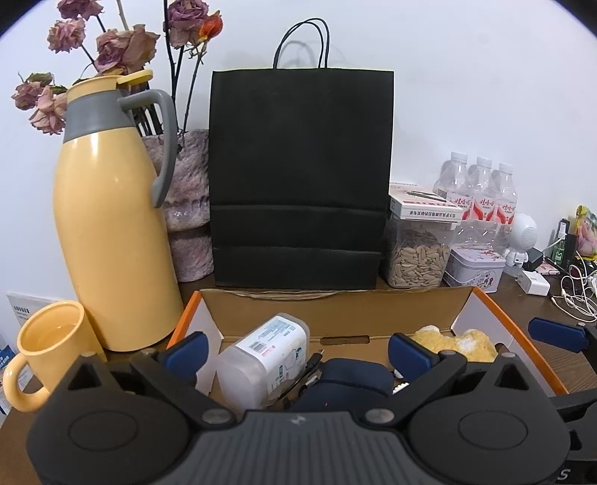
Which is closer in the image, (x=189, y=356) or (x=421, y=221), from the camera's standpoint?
(x=189, y=356)

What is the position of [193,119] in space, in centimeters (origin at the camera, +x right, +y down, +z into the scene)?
(-18.7, -26.5, 41.4)

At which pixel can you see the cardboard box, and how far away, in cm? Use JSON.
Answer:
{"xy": [335, 313], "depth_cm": 30.1}

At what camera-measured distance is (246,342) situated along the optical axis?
220 millimetres

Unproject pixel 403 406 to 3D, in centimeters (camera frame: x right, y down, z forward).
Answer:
(2.8, 3.7, 6.4)

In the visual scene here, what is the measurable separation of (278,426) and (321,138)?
35.4 centimetres

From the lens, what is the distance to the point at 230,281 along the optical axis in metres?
0.43

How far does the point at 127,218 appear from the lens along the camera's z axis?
0.780 feet

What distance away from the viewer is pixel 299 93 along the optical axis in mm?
316

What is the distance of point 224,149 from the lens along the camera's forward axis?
0.35m

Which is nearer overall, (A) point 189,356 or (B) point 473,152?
(A) point 189,356

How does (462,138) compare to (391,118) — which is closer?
(391,118)

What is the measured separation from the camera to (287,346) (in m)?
0.23

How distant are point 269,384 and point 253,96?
0.35 meters

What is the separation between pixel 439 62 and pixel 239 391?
596mm

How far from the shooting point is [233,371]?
0.21 metres

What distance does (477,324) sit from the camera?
10.89 inches

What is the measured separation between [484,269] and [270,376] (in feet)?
1.28
